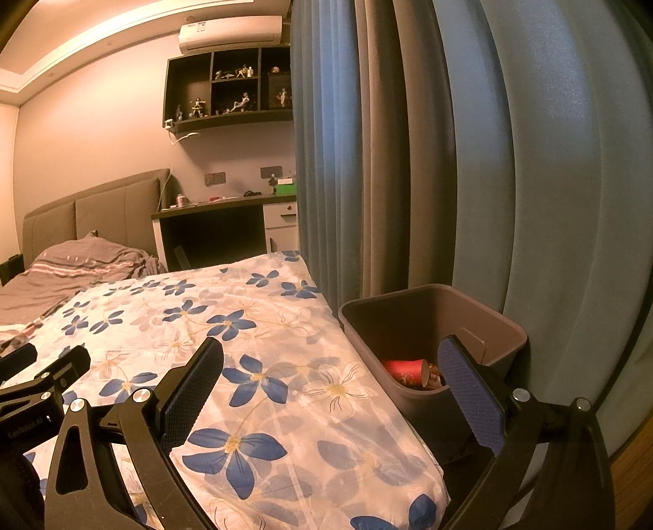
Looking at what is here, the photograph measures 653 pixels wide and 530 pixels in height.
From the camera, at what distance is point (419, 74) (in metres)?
0.374

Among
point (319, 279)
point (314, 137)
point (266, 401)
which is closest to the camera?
point (266, 401)

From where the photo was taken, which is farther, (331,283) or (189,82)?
(189,82)

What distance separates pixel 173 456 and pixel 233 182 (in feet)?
6.806

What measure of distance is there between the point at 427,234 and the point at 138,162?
2.250 metres

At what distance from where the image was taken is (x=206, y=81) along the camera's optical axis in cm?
154.8

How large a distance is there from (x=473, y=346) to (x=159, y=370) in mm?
527

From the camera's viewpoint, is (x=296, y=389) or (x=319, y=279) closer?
(x=296, y=389)

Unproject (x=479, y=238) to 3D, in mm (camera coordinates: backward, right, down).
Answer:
(-386, 256, -45)

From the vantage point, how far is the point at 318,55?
815mm

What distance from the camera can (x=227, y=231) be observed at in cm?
169.5

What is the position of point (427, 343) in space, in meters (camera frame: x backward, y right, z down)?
(-0.508, 0.213, 0.166)

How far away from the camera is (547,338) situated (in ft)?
0.852

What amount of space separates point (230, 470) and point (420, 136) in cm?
56.2

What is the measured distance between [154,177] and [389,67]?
1920 millimetres

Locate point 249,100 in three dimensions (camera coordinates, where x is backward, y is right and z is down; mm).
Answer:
(-1640, -578, -1238)

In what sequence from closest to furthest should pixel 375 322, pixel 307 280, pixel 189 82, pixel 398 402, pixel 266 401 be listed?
pixel 398 402
pixel 266 401
pixel 375 322
pixel 307 280
pixel 189 82

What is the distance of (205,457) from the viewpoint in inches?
7.59

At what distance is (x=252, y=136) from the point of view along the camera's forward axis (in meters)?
1.897

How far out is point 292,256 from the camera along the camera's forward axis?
31.00 inches

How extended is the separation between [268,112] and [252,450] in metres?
1.967

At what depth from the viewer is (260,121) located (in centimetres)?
184.2
